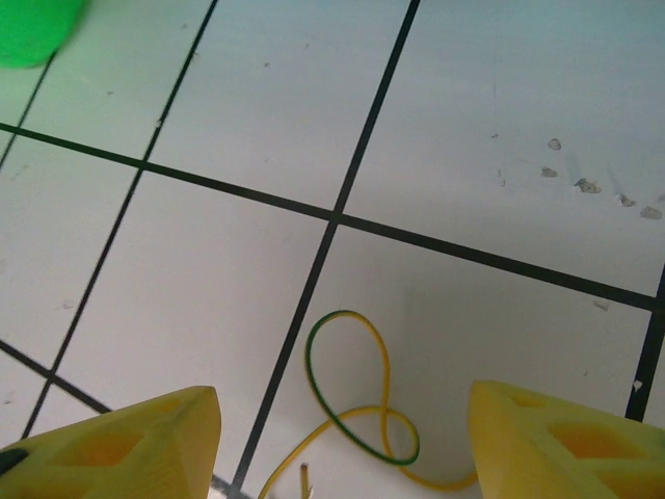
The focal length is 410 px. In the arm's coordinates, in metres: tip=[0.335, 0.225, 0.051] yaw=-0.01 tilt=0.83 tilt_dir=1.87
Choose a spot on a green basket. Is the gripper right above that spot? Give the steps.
Green basket: pixel (35, 26)
Where the gripper would land: (380, 399)
Offset right in the picture ≈ -0.162 m
Offset up in the picture ≈ 0.179 m
Picture right, in the arm's axes = (cos(yaw), sin(yaw)) = (cos(-0.01), sin(-0.01)) = (1.000, -0.010)
Picture up, in the arm's axes = (-sin(yaw), cos(yaw)) = (0.010, 1.000)
Move = offset right · picture right + offset up · picture up = -0.162 · (1.000, -0.010) + 0.179 · (0.010, 1.000) = (-0.160, 0.181) m
Goal = tip + move = (0.335, 0.225) + (-0.160, 0.181) = (0.175, 0.406) m
Length of the move = √((-0.160)² + 0.181²) = 0.242 m
Lined up (within 0.02 m)? 0.242 ≥ 0.02, so no
